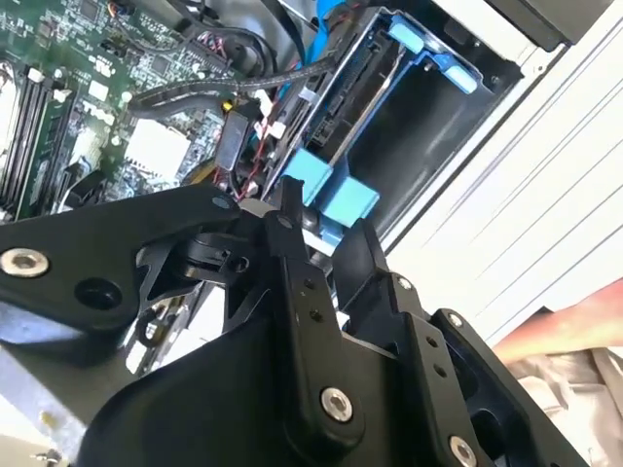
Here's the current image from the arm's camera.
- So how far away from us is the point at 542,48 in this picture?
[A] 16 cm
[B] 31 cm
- A
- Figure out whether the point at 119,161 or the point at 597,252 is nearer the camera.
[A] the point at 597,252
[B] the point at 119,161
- B
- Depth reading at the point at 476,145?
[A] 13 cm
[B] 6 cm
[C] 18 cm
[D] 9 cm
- C
